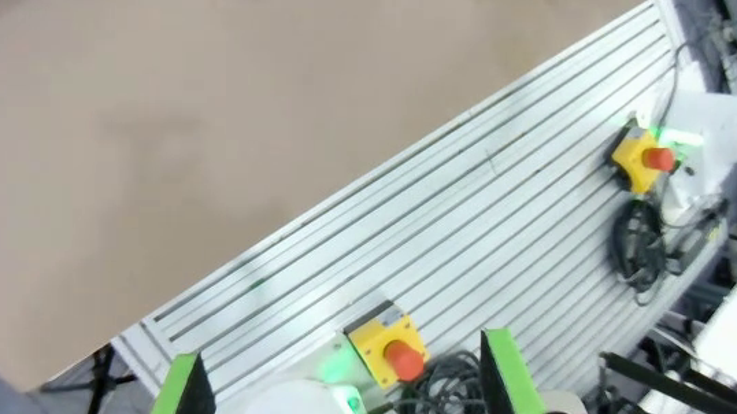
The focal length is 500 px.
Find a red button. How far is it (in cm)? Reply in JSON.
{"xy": [407, 362], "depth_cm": 54.5}
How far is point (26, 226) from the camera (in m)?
0.361
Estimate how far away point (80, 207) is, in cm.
37.4
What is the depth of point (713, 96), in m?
0.656
